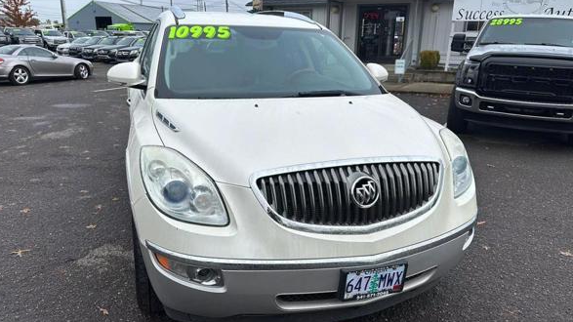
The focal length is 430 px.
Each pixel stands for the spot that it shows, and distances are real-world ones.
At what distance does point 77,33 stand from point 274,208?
4374cm

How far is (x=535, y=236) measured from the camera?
365cm

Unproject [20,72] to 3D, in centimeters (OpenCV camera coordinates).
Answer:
(-884, -293, 1440)

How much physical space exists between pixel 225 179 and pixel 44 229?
253cm

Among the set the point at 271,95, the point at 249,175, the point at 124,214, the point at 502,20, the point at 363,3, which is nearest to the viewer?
the point at 249,175

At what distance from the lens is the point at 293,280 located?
6.10 feet

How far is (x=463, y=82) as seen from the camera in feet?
21.3

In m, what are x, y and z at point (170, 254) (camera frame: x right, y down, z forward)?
(-0.50, 0.40, 1.86)

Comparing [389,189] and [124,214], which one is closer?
[389,189]

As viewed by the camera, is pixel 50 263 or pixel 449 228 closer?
pixel 449 228

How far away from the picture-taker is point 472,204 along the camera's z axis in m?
2.37

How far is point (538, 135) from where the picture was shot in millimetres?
7371

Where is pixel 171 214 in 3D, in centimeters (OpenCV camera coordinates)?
(-51, 23, 191)

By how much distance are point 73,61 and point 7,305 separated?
15.1 metres

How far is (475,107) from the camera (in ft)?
20.9

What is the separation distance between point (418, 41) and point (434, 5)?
1.37 metres

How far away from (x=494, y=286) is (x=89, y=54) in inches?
920

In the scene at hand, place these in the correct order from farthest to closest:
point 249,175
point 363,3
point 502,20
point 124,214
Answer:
point 363,3 > point 502,20 > point 124,214 > point 249,175

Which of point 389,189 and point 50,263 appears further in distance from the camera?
point 50,263

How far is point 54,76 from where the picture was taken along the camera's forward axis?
15.4 metres

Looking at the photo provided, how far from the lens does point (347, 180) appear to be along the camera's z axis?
6.46 feet

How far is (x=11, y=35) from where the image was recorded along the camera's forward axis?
30.6 meters

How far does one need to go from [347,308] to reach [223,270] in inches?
25.3
